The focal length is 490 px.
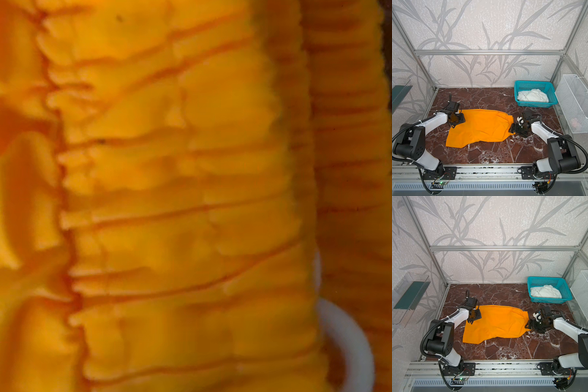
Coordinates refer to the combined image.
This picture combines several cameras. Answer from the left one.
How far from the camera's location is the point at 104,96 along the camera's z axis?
0.282 feet

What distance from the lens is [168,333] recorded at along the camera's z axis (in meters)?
0.085

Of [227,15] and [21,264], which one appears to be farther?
[21,264]

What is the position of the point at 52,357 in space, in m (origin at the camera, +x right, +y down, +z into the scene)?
(-0.024, 0.028, 0.098)

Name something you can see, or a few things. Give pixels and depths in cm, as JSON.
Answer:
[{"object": "gathered elastic waistband", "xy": [182, 161], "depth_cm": 8.1}]

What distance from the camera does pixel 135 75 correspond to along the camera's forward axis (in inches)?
3.25

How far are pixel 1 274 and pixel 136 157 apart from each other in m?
0.033

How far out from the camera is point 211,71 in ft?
0.253

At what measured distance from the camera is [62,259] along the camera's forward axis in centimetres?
9.4

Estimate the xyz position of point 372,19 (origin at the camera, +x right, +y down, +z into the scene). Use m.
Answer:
(0.031, -0.029, 0.082)

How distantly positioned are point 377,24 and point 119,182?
0.051 metres

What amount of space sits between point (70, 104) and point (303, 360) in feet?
0.180

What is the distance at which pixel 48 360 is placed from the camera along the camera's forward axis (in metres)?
0.099

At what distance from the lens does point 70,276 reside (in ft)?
0.307

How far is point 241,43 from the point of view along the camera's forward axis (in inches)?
2.95
